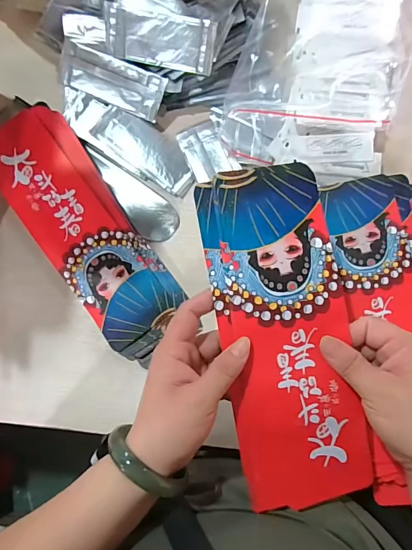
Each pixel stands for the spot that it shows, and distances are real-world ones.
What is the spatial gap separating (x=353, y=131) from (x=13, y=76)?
0.43 metres

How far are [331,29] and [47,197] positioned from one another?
35.0cm

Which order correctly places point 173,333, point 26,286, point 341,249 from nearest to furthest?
point 173,333 < point 341,249 < point 26,286

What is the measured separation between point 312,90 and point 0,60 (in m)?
0.39

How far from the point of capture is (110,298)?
39.4 cm

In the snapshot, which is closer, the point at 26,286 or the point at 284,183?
the point at 284,183

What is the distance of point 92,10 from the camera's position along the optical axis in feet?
1.46

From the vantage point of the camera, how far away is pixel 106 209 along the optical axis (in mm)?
415

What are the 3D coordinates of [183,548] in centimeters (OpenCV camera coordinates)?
(-1.7, 20.8, 27.1)

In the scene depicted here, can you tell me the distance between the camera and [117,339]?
1.296ft

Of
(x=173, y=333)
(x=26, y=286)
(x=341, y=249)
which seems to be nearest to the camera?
(x=173, y=333)

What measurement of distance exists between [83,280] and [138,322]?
7.3 centimetres

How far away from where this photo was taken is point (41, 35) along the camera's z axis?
44.9cm

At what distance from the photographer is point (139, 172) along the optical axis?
1.437ft

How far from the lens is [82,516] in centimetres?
26.5

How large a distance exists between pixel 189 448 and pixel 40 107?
0.39 meters

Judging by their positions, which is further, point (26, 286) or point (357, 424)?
point (26, 286)

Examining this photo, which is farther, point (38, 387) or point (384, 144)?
point (384, 144)

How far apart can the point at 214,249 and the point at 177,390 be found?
111 millimetres

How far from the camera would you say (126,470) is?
0.26m

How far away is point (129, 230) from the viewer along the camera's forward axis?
412 millimetres

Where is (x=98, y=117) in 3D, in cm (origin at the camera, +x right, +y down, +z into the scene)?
(-12.3, -17.9, 45.3)

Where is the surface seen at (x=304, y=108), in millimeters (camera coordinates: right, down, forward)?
(106, -177, 411)
